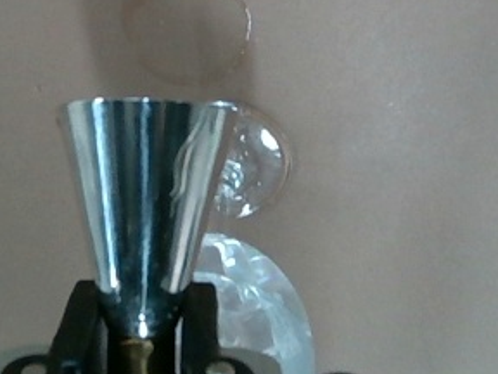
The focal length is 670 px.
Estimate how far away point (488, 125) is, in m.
0.34
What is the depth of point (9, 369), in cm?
12.0
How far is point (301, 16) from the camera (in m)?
0.33
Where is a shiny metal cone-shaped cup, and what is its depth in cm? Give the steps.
Pixel: (147, 154)
Edge pixels: (148, 99), (148, 336)
Apparent size = 336 - 99 = 237 px
True size ≈ 4.8 cm
Distance = focal length · true size / apparent size = 670 · 4.8 / 237 = 13.6 cm
